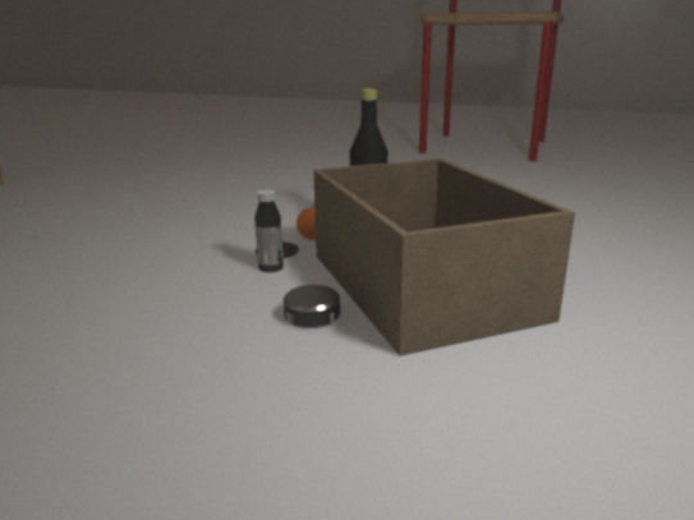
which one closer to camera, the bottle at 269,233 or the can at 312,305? can
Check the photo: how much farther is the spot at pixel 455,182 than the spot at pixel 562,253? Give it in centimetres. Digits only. 24.9
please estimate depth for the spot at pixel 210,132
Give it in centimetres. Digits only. 242.2
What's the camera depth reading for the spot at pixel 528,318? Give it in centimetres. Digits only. 79.2
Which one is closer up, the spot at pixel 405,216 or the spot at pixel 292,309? spot at pixel 292,309
